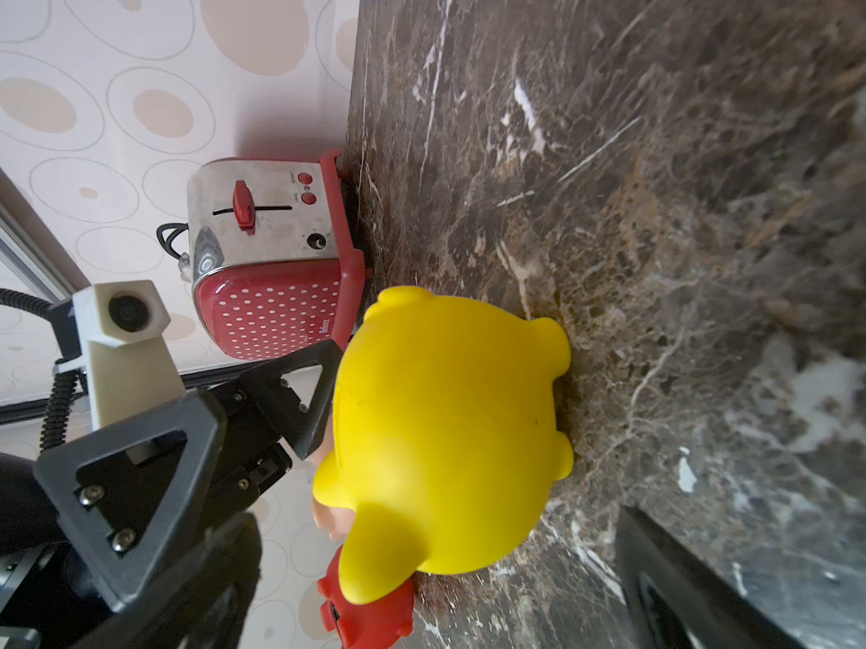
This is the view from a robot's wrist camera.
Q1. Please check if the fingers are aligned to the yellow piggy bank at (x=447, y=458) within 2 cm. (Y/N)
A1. Y

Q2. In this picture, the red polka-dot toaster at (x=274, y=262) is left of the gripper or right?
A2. left

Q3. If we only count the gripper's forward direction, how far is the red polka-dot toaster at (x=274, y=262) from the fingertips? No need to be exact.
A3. 31 cm

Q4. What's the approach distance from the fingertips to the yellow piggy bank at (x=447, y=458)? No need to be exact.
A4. 3 cm

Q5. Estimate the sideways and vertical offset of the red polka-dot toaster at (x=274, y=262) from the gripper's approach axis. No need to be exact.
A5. left by 18 cm; down by 3 cm

